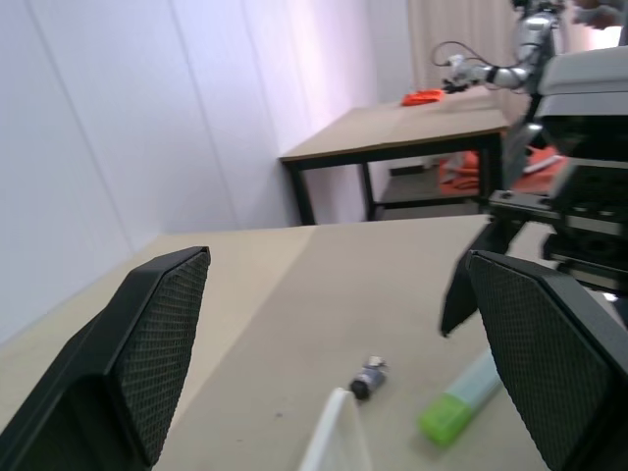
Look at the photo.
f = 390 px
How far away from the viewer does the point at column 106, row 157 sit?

77.3cm

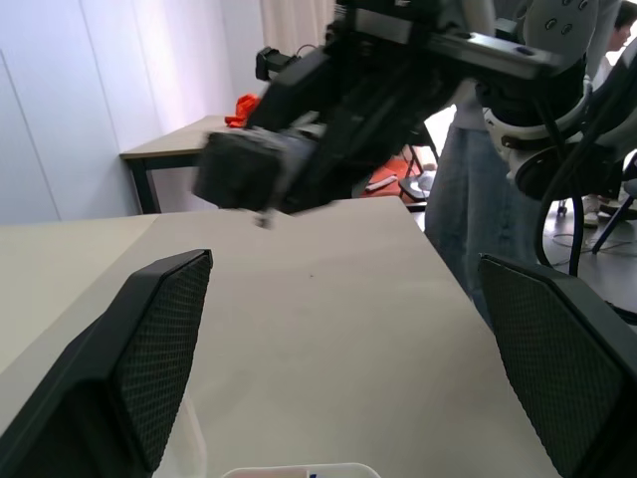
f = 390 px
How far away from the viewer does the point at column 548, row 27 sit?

21.1cm

